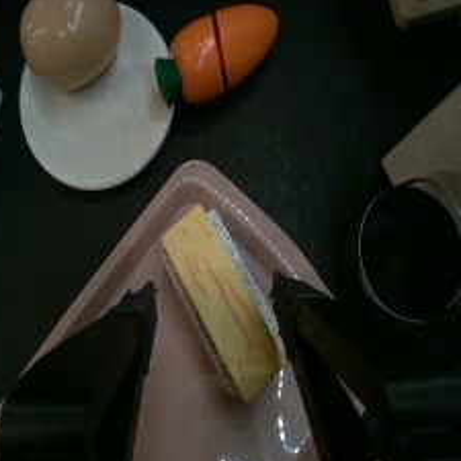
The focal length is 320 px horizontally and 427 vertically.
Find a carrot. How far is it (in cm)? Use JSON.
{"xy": [222, 46], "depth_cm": 19.1}
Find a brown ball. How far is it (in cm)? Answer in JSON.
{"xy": [68, 35], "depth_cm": 17.9}
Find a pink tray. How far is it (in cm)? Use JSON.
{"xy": [175, 437], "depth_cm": 18.6}
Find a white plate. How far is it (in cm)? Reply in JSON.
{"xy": [89, 128], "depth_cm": 20.9}
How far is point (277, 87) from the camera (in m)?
0.217
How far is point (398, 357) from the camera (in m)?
0.079
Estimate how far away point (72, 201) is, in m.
0.207
